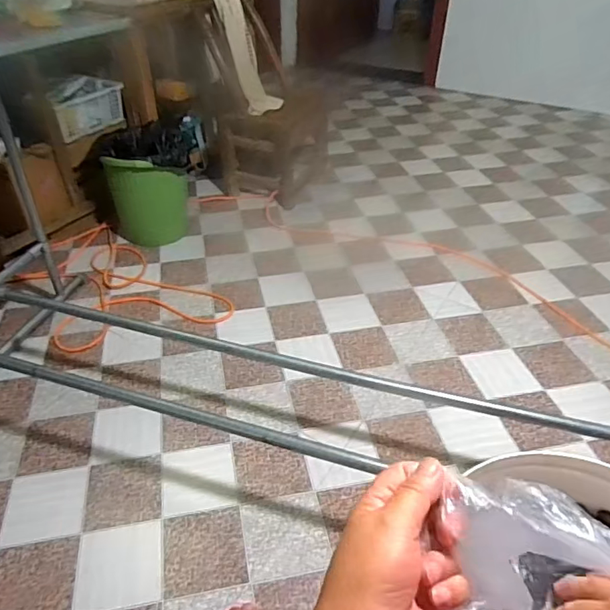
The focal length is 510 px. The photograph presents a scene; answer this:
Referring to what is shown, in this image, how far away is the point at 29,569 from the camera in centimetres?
81.7

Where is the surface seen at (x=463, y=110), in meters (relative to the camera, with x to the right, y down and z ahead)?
(0.734, -0.906, 2.405)

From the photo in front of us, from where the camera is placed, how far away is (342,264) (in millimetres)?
1568

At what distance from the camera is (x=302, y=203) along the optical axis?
184.1 cm

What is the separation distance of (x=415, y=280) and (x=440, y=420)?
494 millimetres

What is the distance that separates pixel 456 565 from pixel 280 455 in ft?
2.354

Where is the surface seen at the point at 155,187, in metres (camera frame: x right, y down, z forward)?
(-0.437, -0.344, 1.466)

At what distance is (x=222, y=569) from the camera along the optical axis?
0.832 meters

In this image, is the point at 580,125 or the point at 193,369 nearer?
the point at 193,369

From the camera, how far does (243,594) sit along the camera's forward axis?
2.646 feet

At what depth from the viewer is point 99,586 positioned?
800 mm

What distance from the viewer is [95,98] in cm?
153.4

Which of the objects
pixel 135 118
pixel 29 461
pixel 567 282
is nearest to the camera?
pixel 29 461

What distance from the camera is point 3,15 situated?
134.8cm

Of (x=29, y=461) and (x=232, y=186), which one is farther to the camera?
(x=232, y=186)

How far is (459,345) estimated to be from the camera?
1259 millimetres

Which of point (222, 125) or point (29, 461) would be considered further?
point (222, 125)

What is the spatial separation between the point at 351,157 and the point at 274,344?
3.608 feet

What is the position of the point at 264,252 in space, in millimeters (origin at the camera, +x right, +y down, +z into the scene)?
(-129, -167, 1603)

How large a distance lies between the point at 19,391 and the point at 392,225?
122.2cm

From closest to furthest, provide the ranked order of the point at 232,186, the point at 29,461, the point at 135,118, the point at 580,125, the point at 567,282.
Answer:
the point at 29,461, the point at 567,282, the point at 135,118, the point at 232,186, the point at 580,125

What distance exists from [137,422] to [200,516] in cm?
26.2

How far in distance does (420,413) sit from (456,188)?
1072 mm
